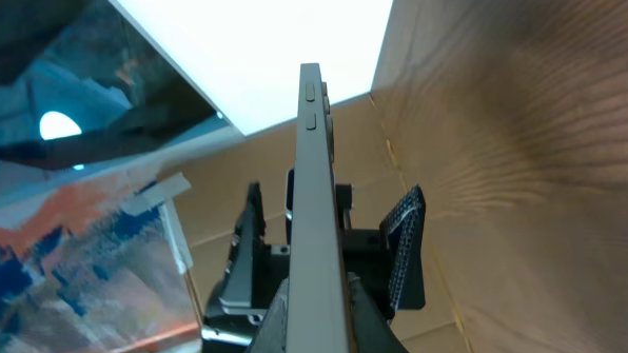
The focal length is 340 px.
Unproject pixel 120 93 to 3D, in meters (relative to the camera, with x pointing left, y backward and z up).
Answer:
(0.345, -0.604, 0.149)

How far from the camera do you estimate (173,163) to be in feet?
2.815

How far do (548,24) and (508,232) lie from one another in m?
0.265

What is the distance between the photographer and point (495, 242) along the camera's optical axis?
48.1cm

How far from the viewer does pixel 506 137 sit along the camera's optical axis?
0.370 meters

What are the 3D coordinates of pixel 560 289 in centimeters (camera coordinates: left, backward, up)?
(-26.7, -36.9, -12.3)

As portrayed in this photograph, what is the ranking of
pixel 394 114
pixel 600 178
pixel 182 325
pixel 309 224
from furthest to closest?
pixel 182 325 > pixel 394 114 > pixel 600 178 > pixel 309 224

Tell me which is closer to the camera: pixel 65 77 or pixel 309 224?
pixel 309 224

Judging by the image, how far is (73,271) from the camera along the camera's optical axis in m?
0.824

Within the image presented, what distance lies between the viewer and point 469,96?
414 millimetres

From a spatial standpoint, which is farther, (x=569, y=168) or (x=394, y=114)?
(x=394, y=114)

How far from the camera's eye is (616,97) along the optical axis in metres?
0.230

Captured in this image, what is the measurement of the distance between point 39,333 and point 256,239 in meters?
0.935

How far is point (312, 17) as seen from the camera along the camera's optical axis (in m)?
0.520

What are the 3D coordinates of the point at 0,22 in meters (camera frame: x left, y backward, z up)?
(0.366, -0.394, 0.180)

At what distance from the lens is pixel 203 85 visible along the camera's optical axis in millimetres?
634

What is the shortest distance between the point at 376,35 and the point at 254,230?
1.741ft

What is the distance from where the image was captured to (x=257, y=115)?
82.3cm

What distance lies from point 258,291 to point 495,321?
534 mm

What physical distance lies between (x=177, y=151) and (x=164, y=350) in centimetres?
48.9

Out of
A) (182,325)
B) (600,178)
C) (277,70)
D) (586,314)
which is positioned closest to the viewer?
(600,178)

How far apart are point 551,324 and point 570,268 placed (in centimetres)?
11.8

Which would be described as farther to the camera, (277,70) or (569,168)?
(277,70)
